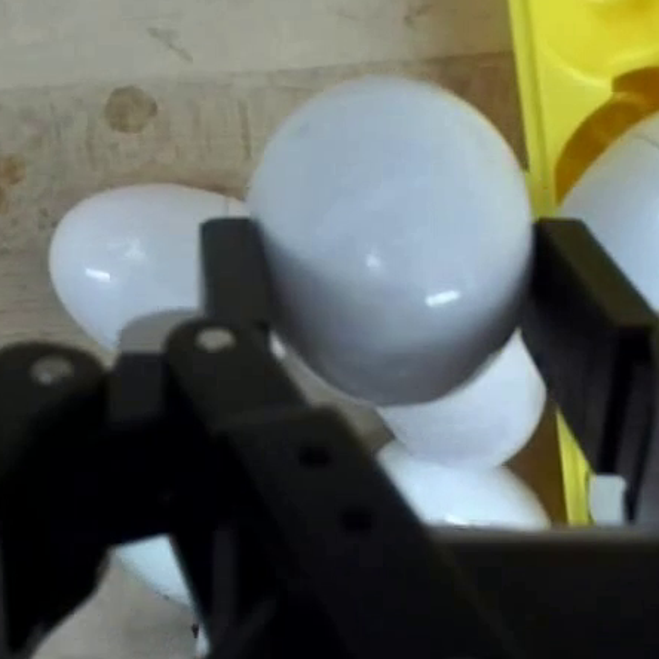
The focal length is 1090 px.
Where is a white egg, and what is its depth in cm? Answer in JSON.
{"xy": [388, 199], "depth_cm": 15.4}
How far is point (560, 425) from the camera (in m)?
0.29
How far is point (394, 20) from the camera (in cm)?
25.2
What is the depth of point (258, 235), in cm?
15.8
